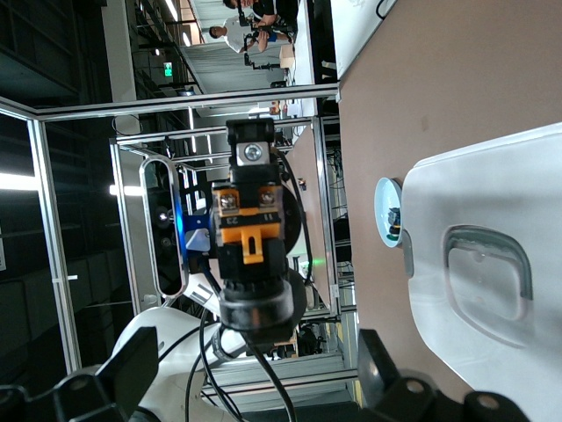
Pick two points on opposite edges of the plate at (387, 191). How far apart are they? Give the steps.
Physical span ≈ 17.9 cm
Edge pixels: (387, 177), (388, 246)
Span in the image = √((388 - 387)² + (246 - 177)²) = 69 px
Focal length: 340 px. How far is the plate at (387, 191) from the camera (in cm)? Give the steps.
Distance from the camera = focal length · physical span / span in the image = 340 · 17.9 / 69 = 88.2 cm
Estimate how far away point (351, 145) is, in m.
1.244
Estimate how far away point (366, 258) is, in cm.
120.5
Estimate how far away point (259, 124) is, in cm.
22.9
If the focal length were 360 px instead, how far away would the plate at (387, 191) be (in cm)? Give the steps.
Distance from the camera = focal length · physical span / span in the image = 360 · 17.9 / 69 = 93.4 cm
